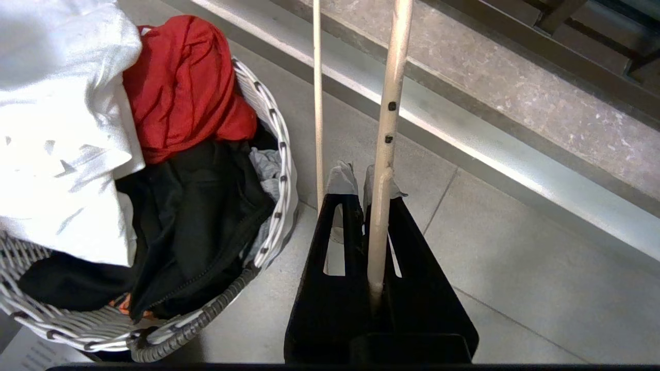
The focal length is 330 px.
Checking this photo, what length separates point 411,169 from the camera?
0.70 m

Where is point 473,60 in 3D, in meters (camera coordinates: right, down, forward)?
(0.192, -0.170, 0.450)

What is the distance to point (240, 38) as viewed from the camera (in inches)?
28.14

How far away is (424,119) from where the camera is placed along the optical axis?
636 mm

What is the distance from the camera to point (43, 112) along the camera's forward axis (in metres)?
0.26

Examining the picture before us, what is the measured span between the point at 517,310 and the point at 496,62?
1.652 ft

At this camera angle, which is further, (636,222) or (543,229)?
(543,229)

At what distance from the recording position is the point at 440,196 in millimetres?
700

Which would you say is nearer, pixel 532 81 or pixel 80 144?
pixel 80 144

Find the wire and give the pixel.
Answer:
(384, 169)

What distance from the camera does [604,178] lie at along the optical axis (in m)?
0.45

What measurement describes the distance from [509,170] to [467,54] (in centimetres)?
27.4

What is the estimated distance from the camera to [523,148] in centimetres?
53.1

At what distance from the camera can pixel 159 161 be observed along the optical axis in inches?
14.26

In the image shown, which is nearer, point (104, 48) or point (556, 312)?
point (104, 48)

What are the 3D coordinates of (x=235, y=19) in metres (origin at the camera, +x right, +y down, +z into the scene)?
(-0.194, -0.338, 0.671)

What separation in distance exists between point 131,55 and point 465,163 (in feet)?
1.94

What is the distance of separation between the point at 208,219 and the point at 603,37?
507mm
